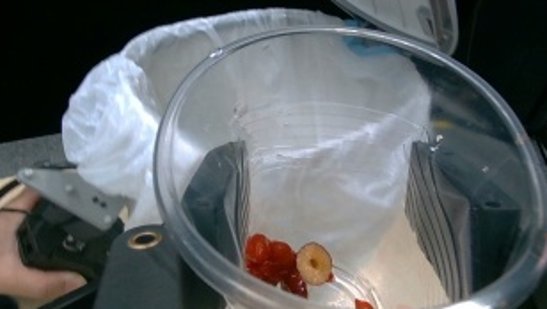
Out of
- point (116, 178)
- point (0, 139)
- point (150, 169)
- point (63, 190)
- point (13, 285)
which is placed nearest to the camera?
point (150, 169)

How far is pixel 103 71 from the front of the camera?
27.0 centimetres

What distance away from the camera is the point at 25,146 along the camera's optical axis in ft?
4.799

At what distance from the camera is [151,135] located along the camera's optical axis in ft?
0.721

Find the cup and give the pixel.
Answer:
[345,93]

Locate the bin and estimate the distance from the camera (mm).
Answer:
[123,110], 240 mm

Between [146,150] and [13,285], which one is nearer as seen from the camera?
[146,150]

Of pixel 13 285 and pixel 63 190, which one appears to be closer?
pixel 63 190

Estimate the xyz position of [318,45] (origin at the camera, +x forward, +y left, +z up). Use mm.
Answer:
(133, -16, 38)

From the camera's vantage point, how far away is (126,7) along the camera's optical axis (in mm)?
1037

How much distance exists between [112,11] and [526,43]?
4.655 feet

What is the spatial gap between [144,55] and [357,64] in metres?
0.209

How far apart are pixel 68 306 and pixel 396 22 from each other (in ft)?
0.934

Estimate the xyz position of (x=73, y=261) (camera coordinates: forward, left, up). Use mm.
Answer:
(323, 162, -87)

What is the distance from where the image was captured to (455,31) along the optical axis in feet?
0.711

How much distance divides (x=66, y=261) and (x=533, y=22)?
159.7 cm

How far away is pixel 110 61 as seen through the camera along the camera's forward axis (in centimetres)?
27.6

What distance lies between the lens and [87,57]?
1.100 metres

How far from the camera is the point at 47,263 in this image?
1.057 ft
